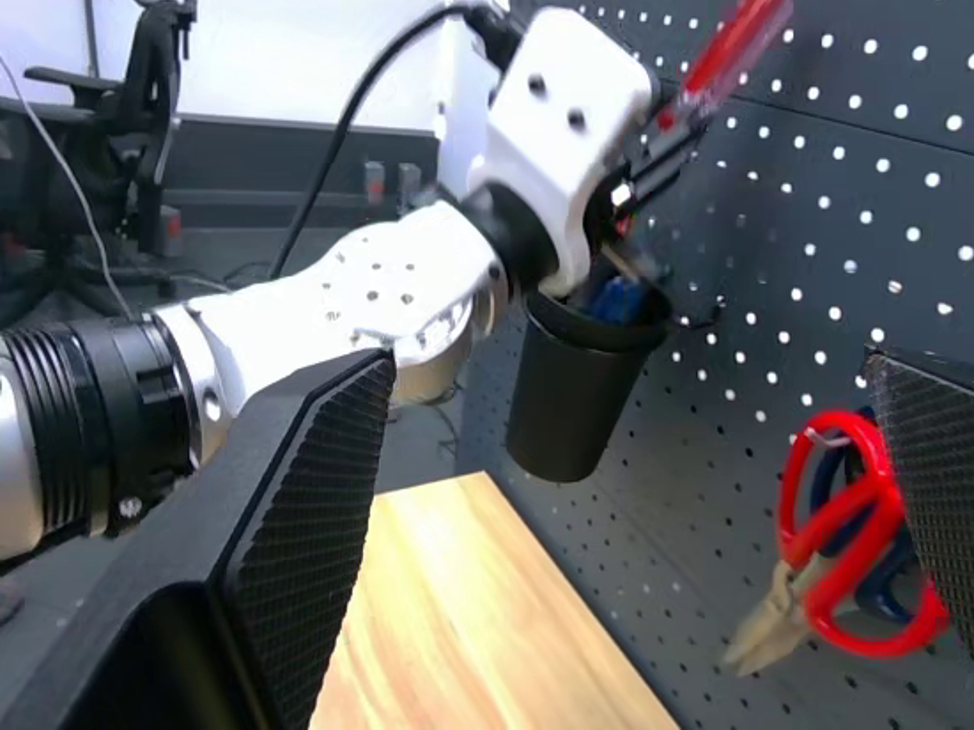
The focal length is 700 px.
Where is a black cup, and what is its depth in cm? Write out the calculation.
Pixel: (579, 365)
Opposite edges: (519, 374), (631, 391)
Span in the image = sqrt((631 - 519)^2 + (391 - 374)^2) = 113 px
Physical span: about 5.9 cm
Depth = focal length * physical span / span in the image = 700 * 5.9 / 113 = 36.5 cm
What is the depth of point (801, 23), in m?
0.316
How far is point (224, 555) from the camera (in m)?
0.059
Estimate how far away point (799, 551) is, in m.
0.282
